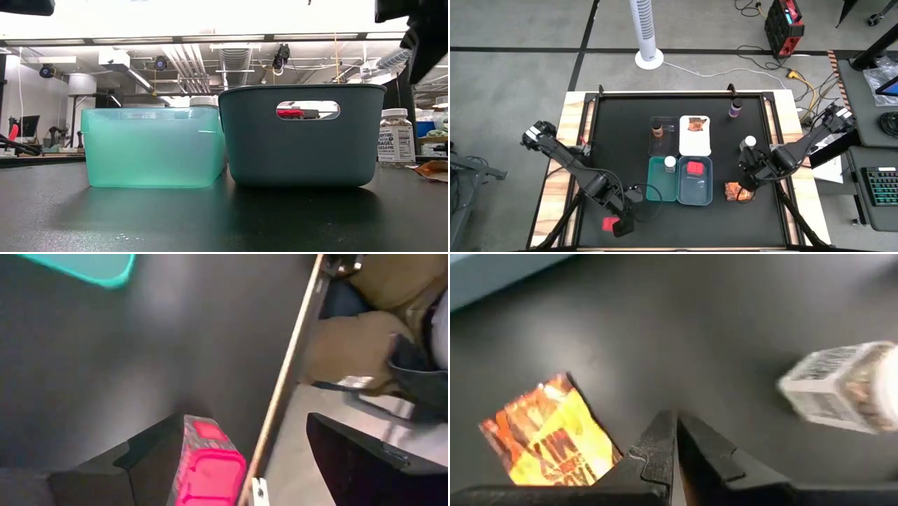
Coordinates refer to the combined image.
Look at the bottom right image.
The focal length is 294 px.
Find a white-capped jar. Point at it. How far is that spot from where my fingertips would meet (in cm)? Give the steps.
Where the fingertips would meet: at (681, 425), depth ≈ 10.9 cm
White-capped jar: at (870, 386), depth ≈ 15.0 cm
Ahead = object depth - fingertip depth = 15.0 - 10.9 = 4.1 cm
Right of the fingertips ≈ 10.2 cm
Down from the fingertips ≈ -1.3 cm
Straight-line distance = √(ahead² + right² + down²) = √(4.1² + 10.2² + (-1.3)²) = 11.1 cm
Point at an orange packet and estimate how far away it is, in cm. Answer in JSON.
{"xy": [551, 439], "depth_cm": 21.2}
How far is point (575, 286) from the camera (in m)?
0.233
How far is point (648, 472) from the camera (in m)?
0.063
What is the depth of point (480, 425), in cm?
21.2
